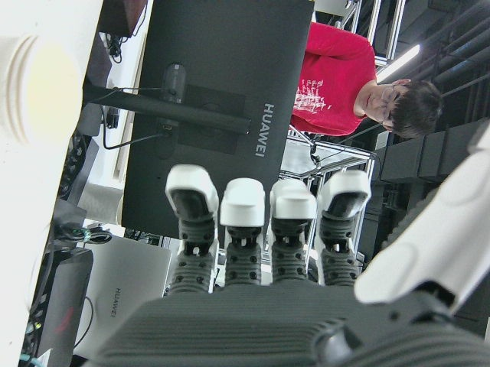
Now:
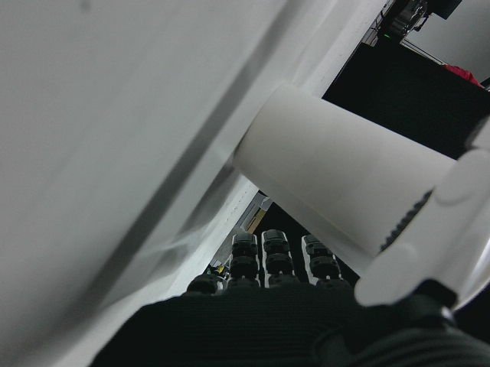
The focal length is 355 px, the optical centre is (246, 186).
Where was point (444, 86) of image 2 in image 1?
out of view
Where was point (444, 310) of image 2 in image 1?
on the gripper
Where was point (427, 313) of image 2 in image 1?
on the gripper
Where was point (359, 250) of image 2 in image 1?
out of view
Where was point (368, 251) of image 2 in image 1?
out of view
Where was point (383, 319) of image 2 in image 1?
on the gripper
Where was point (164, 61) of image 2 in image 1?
out of view
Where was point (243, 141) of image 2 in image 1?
out of view
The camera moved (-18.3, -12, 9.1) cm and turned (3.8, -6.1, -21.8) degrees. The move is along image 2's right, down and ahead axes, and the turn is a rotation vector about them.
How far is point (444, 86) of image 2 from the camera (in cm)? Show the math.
Same point in image 1: out of view, so can't triangulate
Depth ≈ 60.9 cm
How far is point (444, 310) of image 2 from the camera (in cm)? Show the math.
Same point in image 1: it moves with the camera, so can't triangulate
Depth ≈ 6.8 cm
